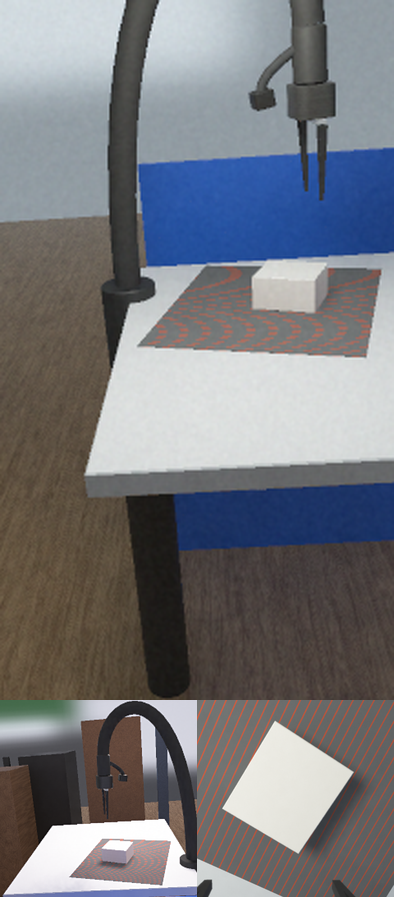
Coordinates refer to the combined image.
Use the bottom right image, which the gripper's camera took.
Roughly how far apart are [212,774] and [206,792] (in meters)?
0.022

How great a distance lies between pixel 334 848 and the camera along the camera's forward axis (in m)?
0.313

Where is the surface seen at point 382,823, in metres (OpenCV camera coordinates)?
(0.103, 0.030, 0.311)

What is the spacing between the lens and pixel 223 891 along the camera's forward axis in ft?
1.023

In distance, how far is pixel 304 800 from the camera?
246 mm

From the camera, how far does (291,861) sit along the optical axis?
1.021ft

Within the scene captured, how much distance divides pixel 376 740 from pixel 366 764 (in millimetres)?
29

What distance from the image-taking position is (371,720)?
0.945 ft

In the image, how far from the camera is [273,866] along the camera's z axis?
0.311 metres

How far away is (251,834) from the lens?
0.987 ft

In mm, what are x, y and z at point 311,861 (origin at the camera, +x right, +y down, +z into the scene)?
(19, 76, 313)

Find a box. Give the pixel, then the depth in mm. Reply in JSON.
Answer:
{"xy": [287, 788], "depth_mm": 242}

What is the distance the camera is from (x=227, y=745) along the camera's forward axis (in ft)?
0.919

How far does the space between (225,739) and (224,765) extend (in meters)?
0.029
